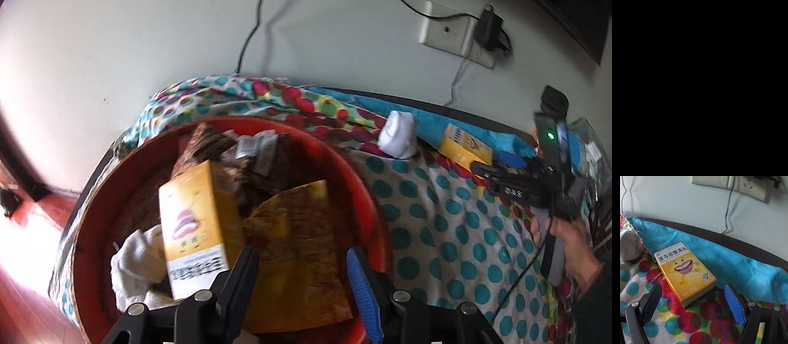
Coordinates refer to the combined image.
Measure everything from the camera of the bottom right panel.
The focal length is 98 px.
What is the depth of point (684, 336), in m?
0.091
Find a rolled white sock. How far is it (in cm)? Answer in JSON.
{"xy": [627, 247], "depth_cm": 14.5}
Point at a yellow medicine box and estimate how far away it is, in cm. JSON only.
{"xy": [685, 274], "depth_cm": 11.9}
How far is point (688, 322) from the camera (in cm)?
10.4
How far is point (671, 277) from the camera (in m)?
0.116
